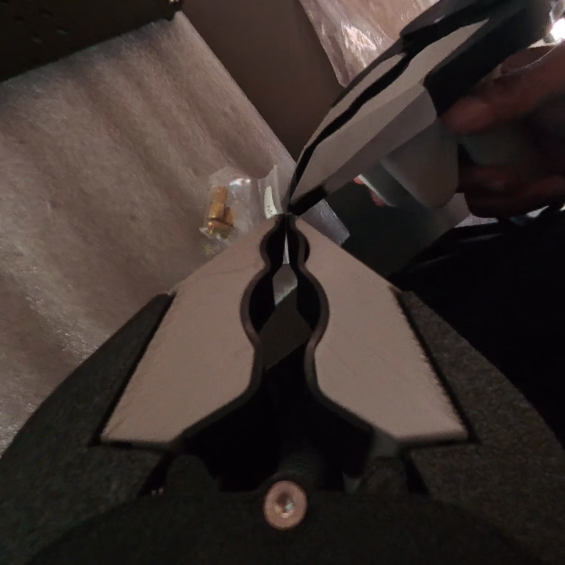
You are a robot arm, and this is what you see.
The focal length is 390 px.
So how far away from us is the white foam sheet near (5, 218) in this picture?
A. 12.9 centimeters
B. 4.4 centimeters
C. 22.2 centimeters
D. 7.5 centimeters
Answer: A.
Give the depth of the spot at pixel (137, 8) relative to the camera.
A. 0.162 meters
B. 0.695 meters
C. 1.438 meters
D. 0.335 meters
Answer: A.
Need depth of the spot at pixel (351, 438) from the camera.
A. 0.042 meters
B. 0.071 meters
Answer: B.
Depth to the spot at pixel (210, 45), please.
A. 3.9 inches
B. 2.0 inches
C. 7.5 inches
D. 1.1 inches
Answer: C.
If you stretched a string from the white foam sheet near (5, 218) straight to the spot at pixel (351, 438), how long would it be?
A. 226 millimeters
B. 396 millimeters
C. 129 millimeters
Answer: C.
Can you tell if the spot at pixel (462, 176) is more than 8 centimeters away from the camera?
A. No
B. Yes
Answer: B.
